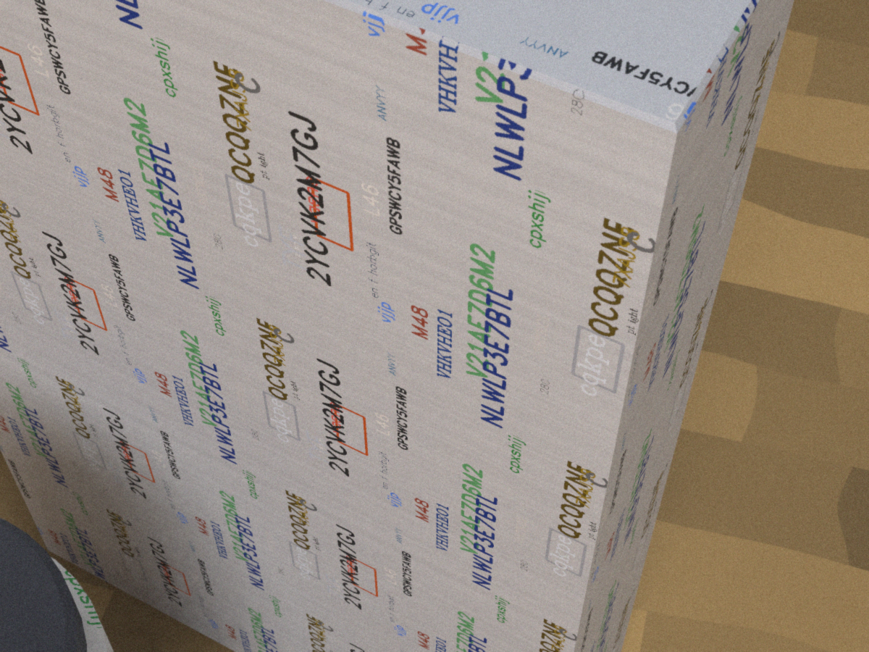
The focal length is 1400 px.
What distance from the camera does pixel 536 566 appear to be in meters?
0.29

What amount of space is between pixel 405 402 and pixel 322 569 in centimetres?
9.8

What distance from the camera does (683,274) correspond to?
0.771ft

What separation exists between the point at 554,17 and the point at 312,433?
0.429 ft

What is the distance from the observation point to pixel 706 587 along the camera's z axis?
45.2cm

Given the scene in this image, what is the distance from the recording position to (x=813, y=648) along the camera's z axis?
44.0 centimetres

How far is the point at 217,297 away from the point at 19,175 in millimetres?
47

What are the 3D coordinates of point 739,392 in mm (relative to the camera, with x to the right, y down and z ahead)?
(108, 23, 497)

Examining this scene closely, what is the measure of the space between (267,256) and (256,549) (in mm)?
132

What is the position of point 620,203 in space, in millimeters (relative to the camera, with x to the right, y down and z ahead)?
(26, -17, 196)

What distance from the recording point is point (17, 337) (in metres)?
0.34

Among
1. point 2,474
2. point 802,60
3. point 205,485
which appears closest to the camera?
point 205,485

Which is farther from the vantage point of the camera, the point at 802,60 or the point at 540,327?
the point at 802,60

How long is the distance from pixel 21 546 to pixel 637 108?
0.19 m

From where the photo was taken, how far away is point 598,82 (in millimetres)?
186

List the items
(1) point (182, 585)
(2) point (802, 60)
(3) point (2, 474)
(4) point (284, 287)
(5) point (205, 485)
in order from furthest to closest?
(2) point (802, 60), (3) point (2, 474), (1) point (182, 585), (5) point (205, 485), (4) point (284, 287)

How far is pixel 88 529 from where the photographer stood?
422mm

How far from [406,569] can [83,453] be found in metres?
0.10

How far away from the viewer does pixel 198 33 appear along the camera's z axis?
0.22m

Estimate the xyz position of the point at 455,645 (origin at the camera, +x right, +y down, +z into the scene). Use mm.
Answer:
(5, 78, 345)

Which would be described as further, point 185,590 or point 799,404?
point 799,404

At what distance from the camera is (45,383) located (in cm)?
35.3

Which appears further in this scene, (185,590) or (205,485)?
(185,590)
